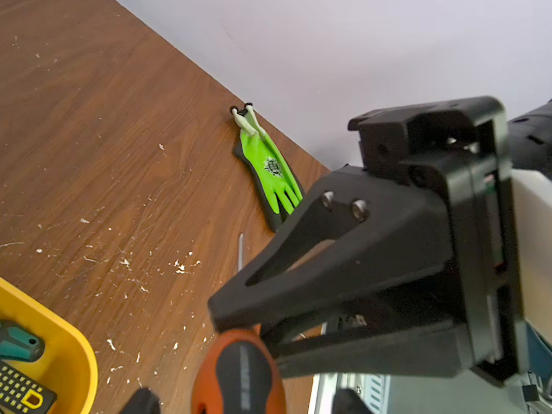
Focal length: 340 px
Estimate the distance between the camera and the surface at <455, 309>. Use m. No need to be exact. 0.12 meters from the camera.
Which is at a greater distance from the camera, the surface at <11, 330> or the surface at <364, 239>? The surface at <11, 330> is deeper.
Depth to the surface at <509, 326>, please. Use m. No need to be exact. Roughly 0.13 meters.
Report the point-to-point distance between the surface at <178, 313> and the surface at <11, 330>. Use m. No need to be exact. ~0.17 meters
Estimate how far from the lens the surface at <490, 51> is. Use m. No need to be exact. That's 0.57 meters.
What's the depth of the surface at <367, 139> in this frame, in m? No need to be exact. I'd say 0.15 meters.
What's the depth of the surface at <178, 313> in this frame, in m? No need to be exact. The camera is 0.41 meters from the surface at <178, 313>.
